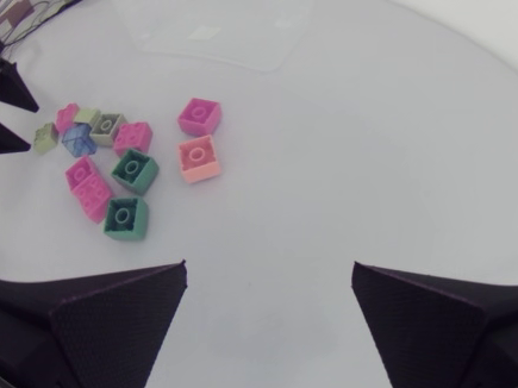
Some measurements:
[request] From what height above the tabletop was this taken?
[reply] approx. 202 millimetres
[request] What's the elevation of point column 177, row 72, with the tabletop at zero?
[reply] approx. 0 millimetres
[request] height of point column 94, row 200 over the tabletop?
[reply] approx. 18 millimetres
